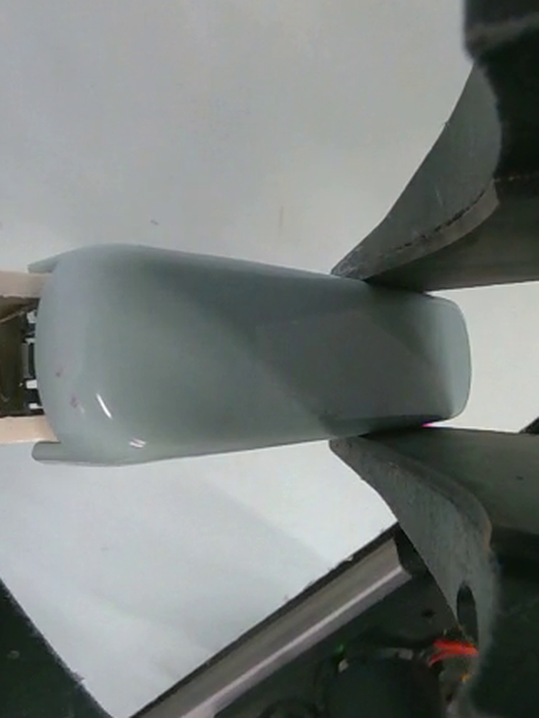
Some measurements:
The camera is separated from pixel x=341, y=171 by 23 centimeters.
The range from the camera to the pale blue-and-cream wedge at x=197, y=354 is 9 centimeters.
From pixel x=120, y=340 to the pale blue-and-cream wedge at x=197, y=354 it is 1 centimeter.
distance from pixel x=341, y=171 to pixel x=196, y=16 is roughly 7 centimeters
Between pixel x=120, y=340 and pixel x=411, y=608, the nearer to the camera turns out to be pixel x=120, y=340.
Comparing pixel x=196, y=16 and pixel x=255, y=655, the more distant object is pixel x=255, y=655.
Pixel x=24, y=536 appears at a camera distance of 30 centimeters.
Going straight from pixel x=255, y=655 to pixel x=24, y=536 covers 14 centimeters.
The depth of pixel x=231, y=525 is 30 centimeters.
